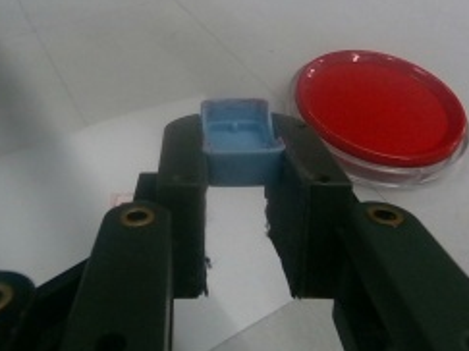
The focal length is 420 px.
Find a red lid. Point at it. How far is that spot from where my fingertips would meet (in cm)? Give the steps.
Where the fingertips would meet: pixel (231, 151), depth ≈ 11.2 cm
Red lid: pixel (379, 107), depth ≈ 19.0 cm
Forward = object depth - fingertip depth = 19.0 - 11.2 = 7.8 cm
Right of the fingertips ≈ 7.4 cm
Down from the fingertips ≈ -1.5 cm
Total distance = sqrt(forward^2 + right^2 + down^2) = sqrt(7.8^2 + 7.4^2 + (-1.5)^2) = 10.9 cm
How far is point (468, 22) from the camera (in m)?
0.270
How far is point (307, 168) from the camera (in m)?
0.078
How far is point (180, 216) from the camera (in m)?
0.075
